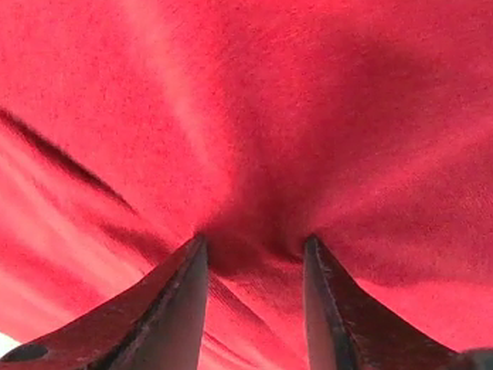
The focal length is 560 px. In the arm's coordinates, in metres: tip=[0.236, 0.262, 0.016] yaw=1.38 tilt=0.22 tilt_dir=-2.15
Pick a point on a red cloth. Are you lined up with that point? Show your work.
Red cloth: at (427, 57)
Spot straight below the gripper: (256, 242)
Error right in the picture ≈ 0.034 m
Error up in the picture ≈ 0.062 m
Picture right, in the arm's axes = (cos(yaw), sin(yaw)) = (cos(1.38), sin(1.38)) = (0.190, 0.982)
Picture up, in the arm's axes = (-sin(yaw), cos(yaw)) = (-0.982, 0.190)
Move = error right · picture right + error up · picture up = 0.034 · (0.190, 0.982) + 0.062 · (-0.982, 0.190) = (-0.054, 0.045) m
Target = tip + move = (0.236, 0.262) + (-0.054, 0.045) = (0.182, 0.307) m
Length of the move = √((-0.054)² + 0.045²) = 0.070 m
Lined up (within 0.02 m)? 0.070 ≥ 0.02, so no
